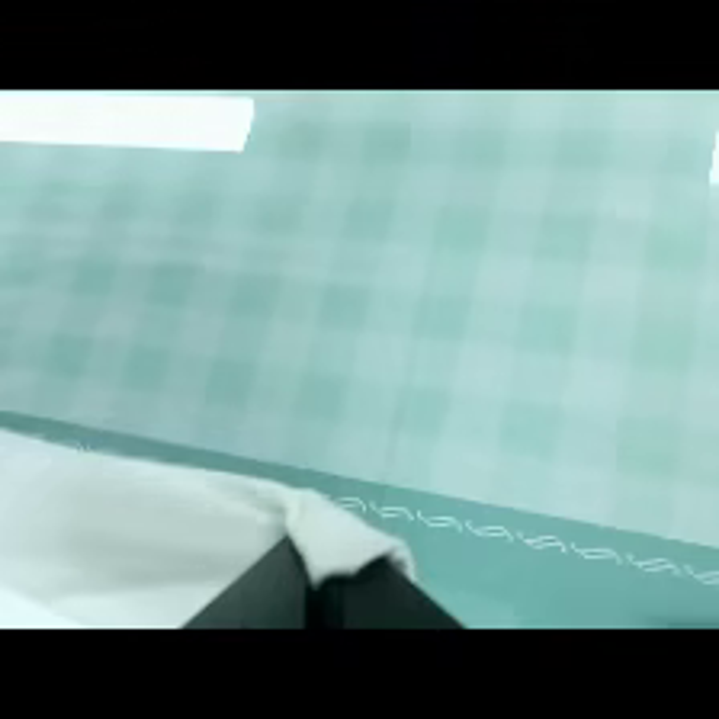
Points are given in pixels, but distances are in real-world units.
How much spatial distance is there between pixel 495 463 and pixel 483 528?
4.7 centimetres

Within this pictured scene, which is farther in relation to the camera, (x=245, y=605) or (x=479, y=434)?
(x=479, y=434)

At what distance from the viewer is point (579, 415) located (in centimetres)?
51.7

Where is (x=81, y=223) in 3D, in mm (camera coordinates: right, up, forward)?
(-215, 165, 689)

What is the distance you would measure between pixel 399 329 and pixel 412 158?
15.3cm

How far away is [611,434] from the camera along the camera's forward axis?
1.665 ft

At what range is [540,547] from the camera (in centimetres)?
49.5

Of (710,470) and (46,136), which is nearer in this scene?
(710,470)

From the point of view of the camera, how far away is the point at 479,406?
0.537m

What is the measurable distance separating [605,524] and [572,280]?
0.179 m

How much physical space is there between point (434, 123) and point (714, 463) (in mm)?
346

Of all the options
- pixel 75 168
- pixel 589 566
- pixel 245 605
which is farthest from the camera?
pixel 75 168

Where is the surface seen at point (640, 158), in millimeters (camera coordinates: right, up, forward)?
(247, 182, 557)

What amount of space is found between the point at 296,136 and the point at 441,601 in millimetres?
411

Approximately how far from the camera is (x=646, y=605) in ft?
1.531

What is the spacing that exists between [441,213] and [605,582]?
0.302 meters

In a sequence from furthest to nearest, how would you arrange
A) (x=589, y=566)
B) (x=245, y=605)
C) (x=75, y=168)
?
1. (x=75, y=168)
2. (x=589, y=566)
3. (x=245, y=605)

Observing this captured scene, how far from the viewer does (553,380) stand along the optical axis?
52.9cm

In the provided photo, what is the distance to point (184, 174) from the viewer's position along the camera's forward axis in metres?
0.662

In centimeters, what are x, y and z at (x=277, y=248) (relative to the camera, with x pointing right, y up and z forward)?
(-2.9, 12.7, 61.7)

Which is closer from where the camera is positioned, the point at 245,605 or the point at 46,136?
the point at 245,605

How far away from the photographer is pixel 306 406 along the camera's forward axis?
571 millimetres

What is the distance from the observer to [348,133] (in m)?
0.637
